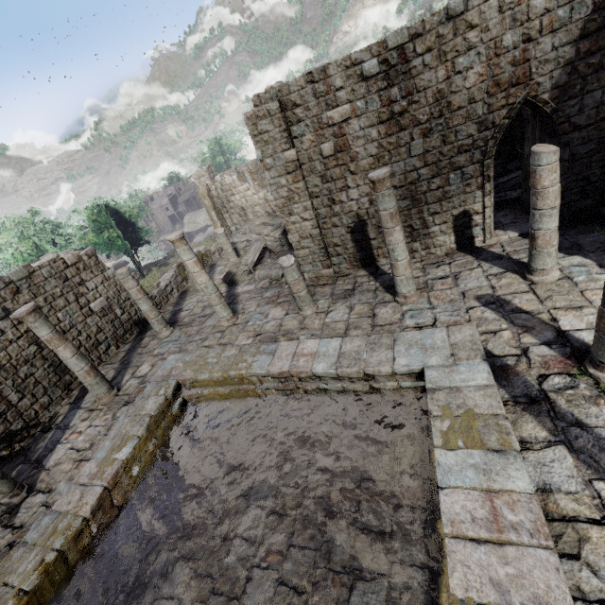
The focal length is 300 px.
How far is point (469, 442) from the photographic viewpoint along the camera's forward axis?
4.99 m

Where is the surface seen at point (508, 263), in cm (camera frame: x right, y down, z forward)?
(628, -120, 923)

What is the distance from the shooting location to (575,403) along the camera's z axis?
17.3 ft

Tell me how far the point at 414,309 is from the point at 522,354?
3.04 metres

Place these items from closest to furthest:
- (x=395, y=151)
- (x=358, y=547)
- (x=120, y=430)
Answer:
(x=358, y=547) < (x=120, y=430) < (x=395, y=151)

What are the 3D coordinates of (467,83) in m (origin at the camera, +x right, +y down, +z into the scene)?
(4.62, -6.13, 8.47)

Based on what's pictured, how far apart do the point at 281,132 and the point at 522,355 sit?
30.4 feet

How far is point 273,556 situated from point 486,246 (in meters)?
10.8

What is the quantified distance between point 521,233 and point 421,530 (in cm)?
976

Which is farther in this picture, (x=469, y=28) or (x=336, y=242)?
(x=336, y=242)

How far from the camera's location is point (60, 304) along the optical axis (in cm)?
1219

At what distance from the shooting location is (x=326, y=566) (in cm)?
479

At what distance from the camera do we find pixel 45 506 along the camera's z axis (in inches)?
305

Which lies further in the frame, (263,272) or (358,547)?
(263,272)

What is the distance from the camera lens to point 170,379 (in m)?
9.89

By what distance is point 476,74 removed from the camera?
8312 mm

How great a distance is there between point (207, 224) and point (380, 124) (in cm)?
6299

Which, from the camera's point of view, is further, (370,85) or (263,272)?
(263,272)

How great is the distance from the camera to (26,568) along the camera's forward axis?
19.9 ft

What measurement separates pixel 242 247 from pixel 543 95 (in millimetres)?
16271

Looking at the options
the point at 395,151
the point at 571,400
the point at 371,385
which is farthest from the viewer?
the point at 395,151

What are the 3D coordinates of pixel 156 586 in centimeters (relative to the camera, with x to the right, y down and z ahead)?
(-264, 513, 546)

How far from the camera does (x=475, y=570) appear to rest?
3727 mm
